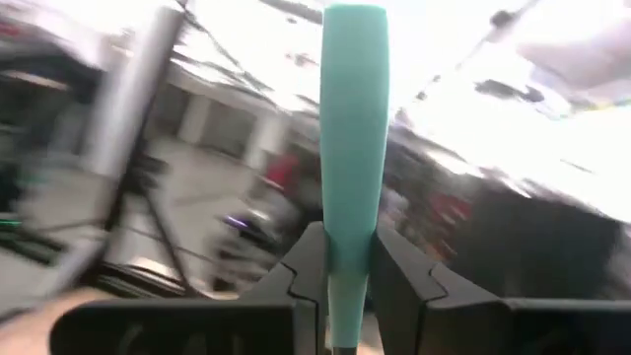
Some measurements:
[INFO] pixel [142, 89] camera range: 571 mm.
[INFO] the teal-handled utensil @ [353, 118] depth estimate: 79 mm.
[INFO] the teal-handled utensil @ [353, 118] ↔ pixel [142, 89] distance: 605 mm.
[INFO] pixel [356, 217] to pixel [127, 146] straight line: 609 mm.
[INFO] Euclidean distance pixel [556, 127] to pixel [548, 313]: 3853 mm.
